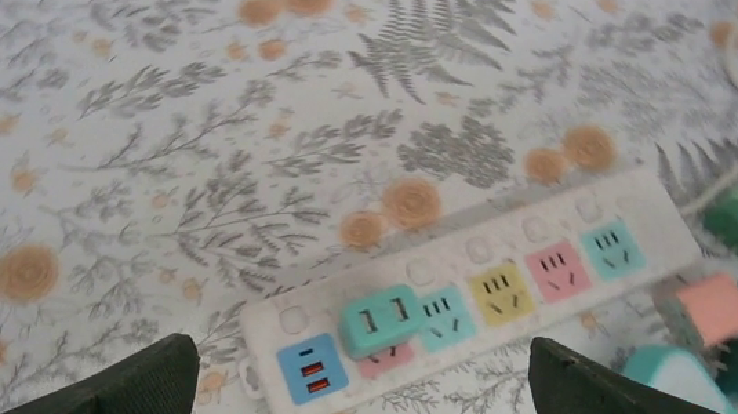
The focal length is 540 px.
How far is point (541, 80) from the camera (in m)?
0.424
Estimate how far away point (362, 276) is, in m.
0.336
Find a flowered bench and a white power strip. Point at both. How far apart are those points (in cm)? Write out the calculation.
Flowered bench: at (127, 153), depth ~ 38.0 cm
White power strip: at (534, 229), depth ~ 35.4 cm
Difference across the image ~ 28.4 cm
Depth difference = 38.0 - 35.4 = 2.6 cm
Total distance = sqrt(difference across the image**2 + depth difference**2) = sqrt(28.4**2 + 2.6**2) = 28.5 cm
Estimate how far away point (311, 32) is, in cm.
42.0
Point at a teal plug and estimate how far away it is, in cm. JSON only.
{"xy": [380, 319], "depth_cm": 28.2}
